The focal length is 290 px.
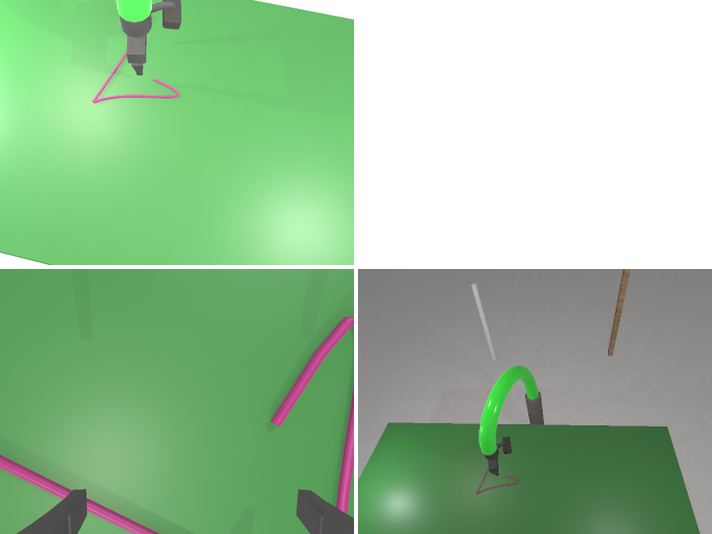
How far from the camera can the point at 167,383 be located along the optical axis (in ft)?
0.51

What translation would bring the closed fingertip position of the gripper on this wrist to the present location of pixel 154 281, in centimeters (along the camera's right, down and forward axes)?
(-1.8, -10.5, 1.4)

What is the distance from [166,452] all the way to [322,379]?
0.09m

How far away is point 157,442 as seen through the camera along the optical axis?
0.16 meters

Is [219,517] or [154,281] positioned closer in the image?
[154,281]

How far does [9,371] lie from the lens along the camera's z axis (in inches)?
5.98

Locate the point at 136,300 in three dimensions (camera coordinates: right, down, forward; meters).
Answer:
(-0.020, -0.050, 0.147)

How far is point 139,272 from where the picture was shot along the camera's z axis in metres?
0.14

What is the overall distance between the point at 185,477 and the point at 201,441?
23mm

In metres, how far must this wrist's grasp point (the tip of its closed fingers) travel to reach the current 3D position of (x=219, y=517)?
0.05

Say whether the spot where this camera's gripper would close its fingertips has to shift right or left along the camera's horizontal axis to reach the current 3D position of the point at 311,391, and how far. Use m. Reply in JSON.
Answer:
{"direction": "right", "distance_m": 0.065}

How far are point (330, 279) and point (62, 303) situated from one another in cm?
13.5

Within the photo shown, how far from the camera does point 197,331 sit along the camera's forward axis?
5.94 inches

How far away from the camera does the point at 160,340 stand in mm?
151

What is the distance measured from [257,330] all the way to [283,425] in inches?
2.09

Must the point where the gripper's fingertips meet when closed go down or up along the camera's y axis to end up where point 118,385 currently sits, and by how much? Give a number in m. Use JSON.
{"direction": "up", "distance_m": 0.053}

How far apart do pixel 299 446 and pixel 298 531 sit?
52 mm

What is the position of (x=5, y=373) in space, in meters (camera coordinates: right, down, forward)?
(-0.089, -0.015, 0.152)

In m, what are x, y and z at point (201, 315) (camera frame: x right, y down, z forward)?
(0.012, -0.044, 0.149)

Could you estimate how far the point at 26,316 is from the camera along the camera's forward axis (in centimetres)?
14.7

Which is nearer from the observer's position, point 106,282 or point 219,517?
point 106,282

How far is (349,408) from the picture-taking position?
160 mm

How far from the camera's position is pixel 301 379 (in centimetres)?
15.1

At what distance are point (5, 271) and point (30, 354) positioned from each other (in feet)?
0.14
